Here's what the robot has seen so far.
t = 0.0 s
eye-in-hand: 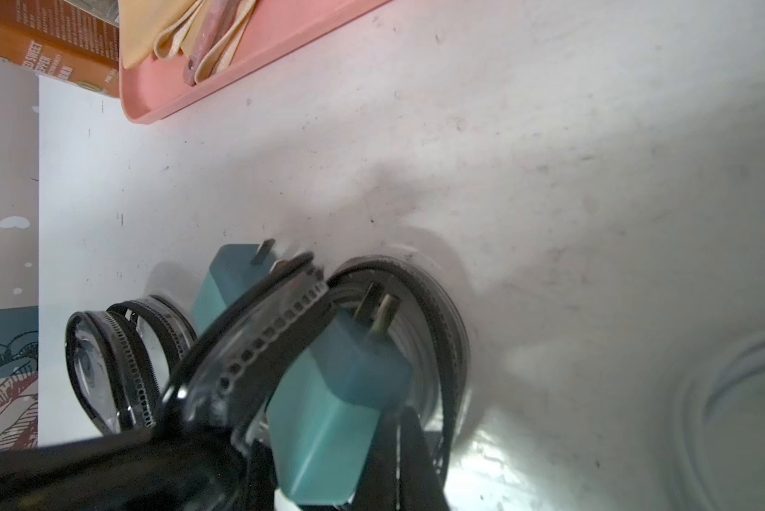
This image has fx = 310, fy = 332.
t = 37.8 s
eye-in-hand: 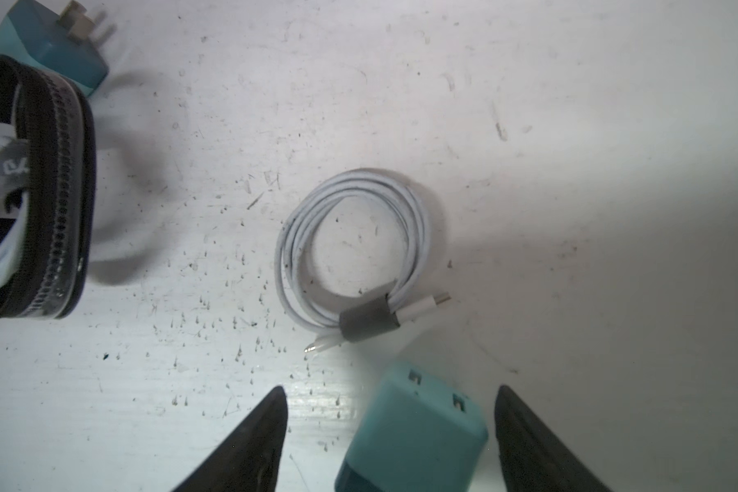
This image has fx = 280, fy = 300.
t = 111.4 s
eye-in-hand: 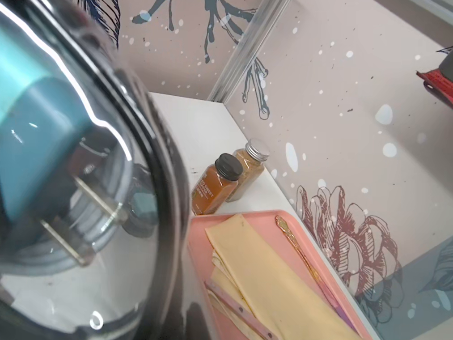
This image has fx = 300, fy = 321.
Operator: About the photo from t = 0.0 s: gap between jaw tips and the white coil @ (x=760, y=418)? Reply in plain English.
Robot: The straight-line distance between the gripper tips and the white coil @ (x=760, y=418) is 9.0cm.
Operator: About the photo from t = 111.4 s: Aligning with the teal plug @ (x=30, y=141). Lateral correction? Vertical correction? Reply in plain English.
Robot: Getting the TCP in line with the teal plug @ (x=30, y=141) takes 3.1cm left and 6.2cm up.
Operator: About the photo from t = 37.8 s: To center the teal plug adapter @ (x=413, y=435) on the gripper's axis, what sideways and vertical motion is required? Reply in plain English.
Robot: In the plane perpendicular to the gripper's axis, the tool must move to align with the teal plug adapter @ (x=413, y=435) by 0.7cm right and 0.6cm down.
